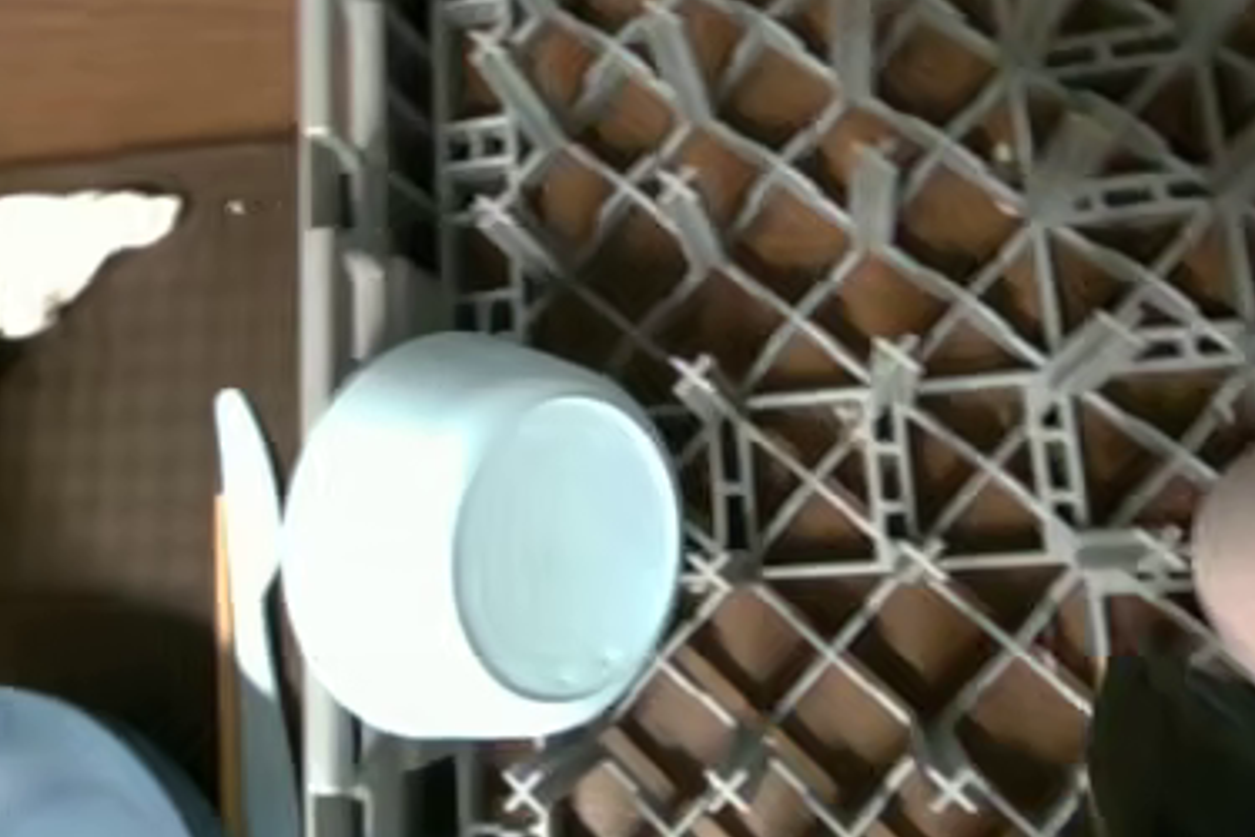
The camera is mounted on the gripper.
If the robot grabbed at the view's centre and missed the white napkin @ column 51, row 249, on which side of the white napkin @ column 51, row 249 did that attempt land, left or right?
right
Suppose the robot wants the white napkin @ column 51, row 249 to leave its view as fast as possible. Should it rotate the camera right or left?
right
